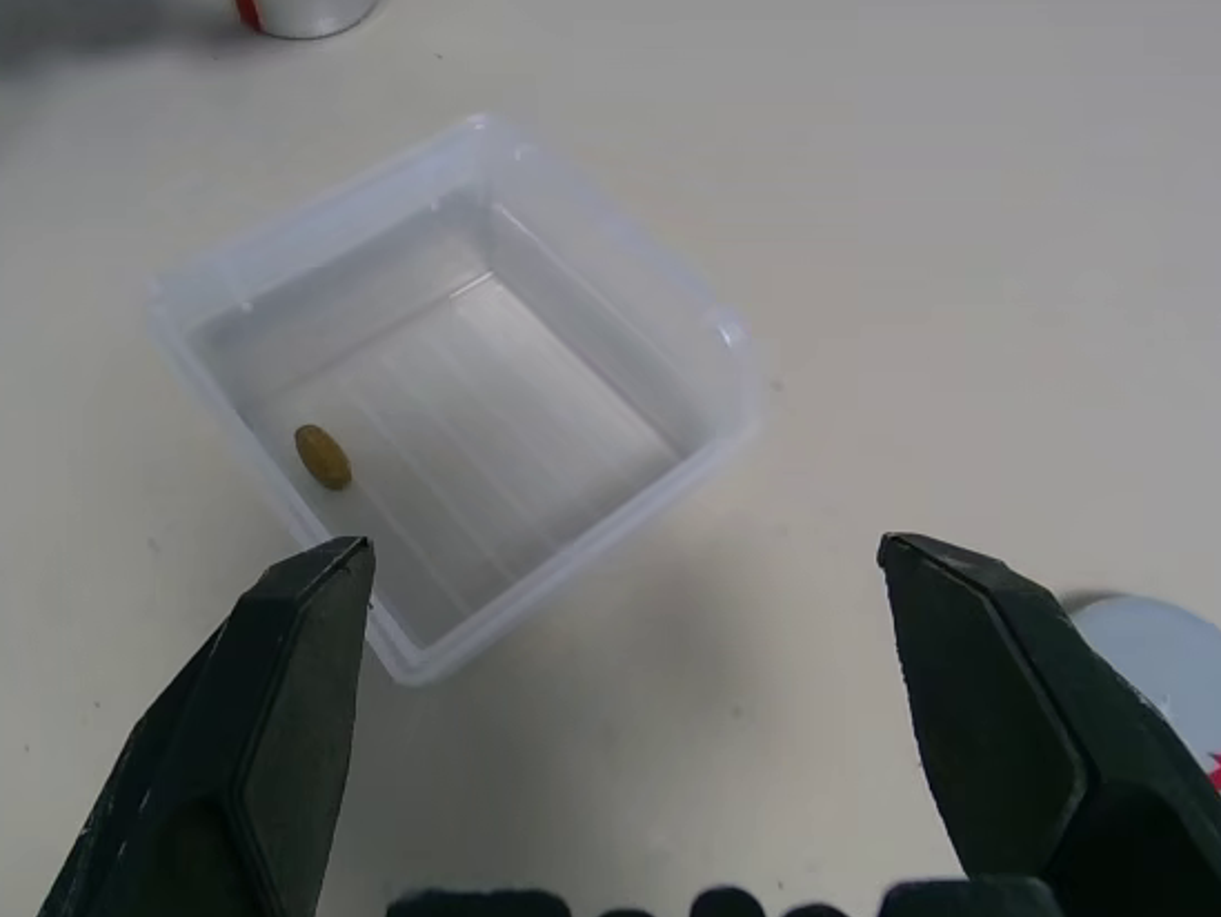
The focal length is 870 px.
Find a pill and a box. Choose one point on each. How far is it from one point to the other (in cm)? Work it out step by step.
Pill: at (325, 455), depth ~ 22.7 cm
Box: at (499, 426), depth ~ 24.3 cm
Offset across the image ~ 4.5 cm
Depth offset = 24.3 - 22.7 = 1.6 cm
Total distance = sqrt(offset across the image**2 + depth offset**2) = sqrt(4.5**2 + 1.6**2) = 4.8 cm
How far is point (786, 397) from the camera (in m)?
0.25
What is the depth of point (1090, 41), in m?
0.33
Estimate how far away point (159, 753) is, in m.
0.08
